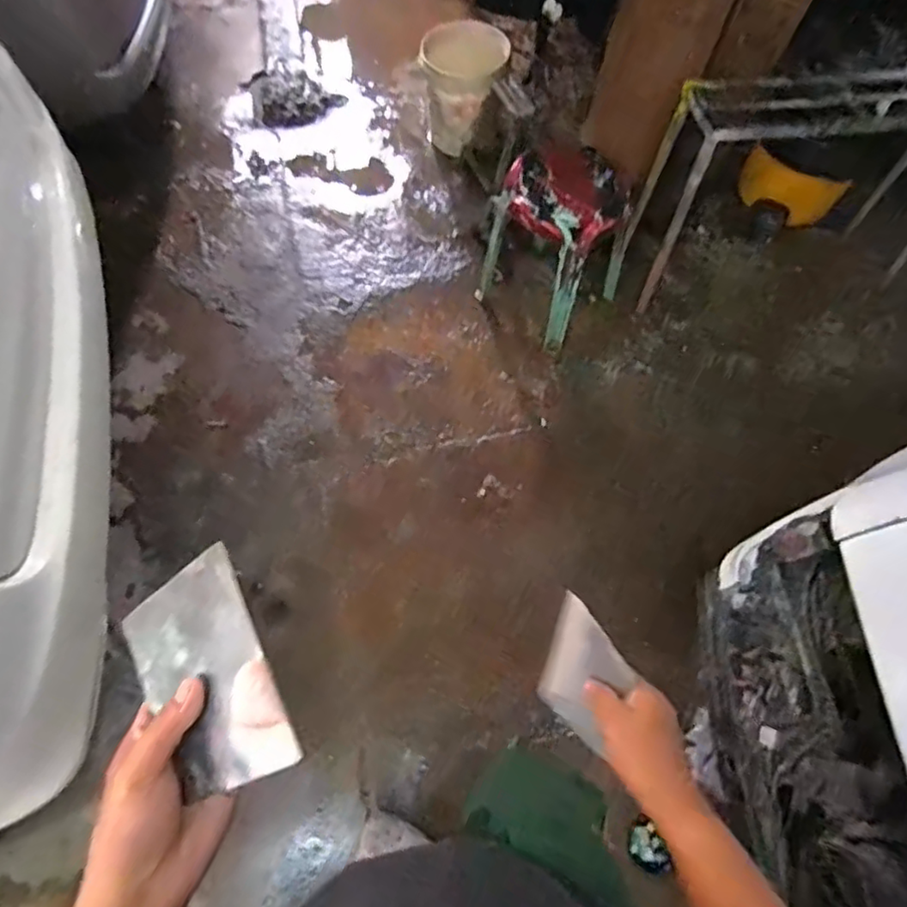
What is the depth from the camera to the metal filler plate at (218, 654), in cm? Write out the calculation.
Opposite edges: (175, 574), (253, 782)
Real size across the view ≈ 14.1 cm
Size in the image = √((253 - 175)² + (782 - 574)²) = 222 px
Focal length ≈ 610 px
Distance = focal length × real size / size in the image = 610 × 14.1 / 222 = 38.7 cm
